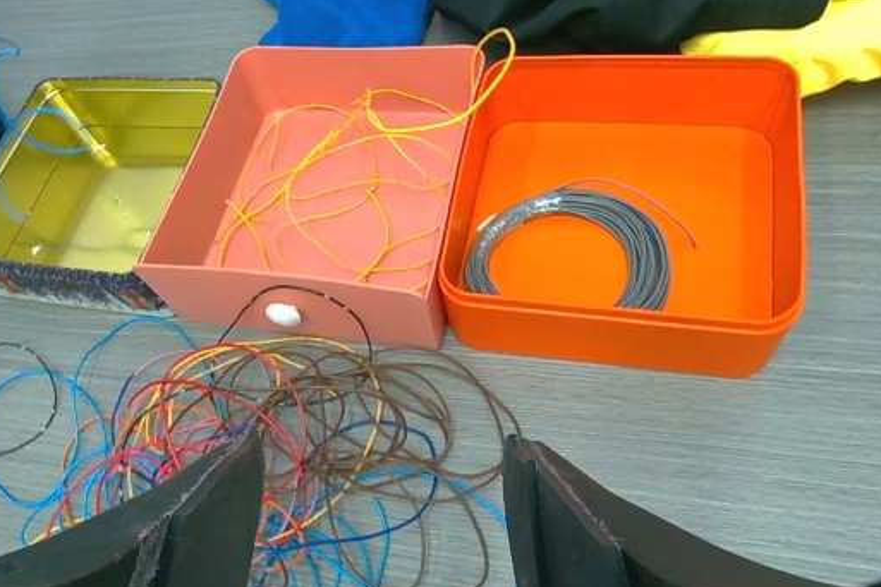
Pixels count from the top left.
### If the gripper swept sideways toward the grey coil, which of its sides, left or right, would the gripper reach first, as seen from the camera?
left

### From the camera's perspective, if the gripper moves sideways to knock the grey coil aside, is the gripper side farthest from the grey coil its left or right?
left

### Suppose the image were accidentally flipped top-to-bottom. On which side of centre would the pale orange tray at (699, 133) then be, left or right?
right

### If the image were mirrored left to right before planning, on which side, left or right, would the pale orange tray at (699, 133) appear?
left

